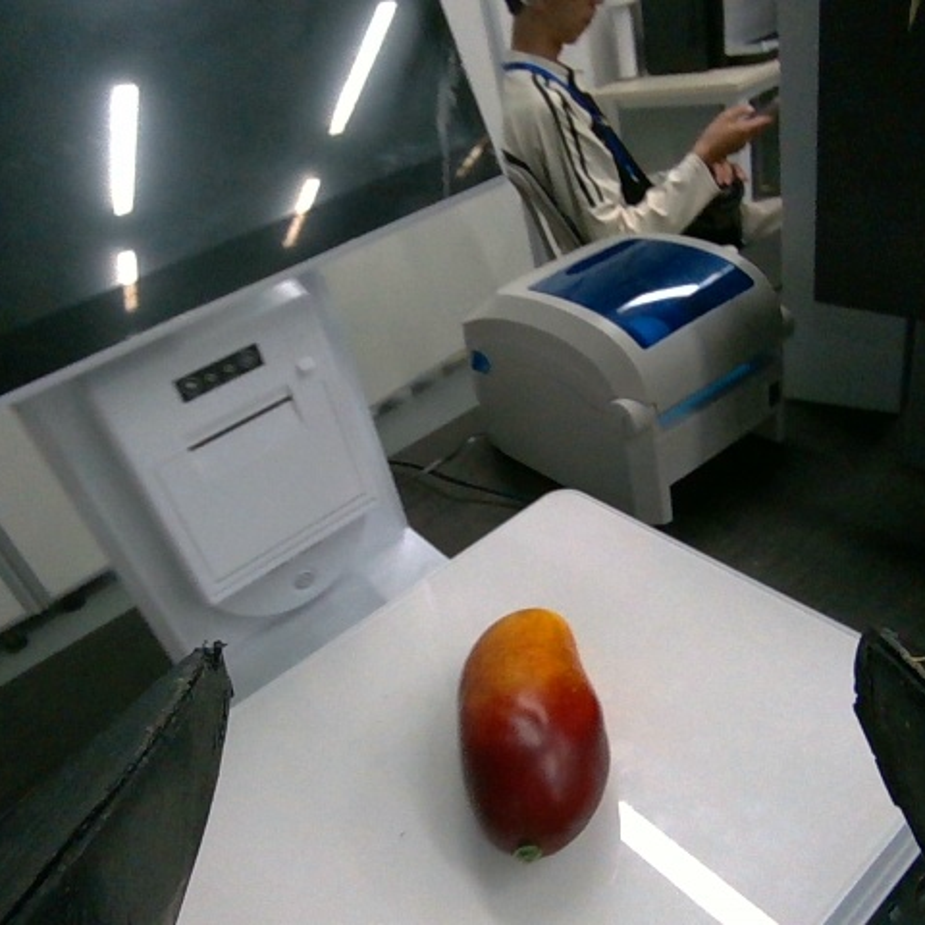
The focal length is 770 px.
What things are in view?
A mango, a white tabletop, a white and blue printer-like machine, a white device with a dark screen, a seated person and two dark gripper fingers.
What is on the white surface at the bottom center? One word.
Mango
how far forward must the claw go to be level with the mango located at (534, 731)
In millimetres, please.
About 139 mm, forward only.
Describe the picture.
A red and orange fruit lies on a white surface between two dark gripper fingers, with office-like machines and a seated person behind it.
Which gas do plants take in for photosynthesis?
Carbon dioxide
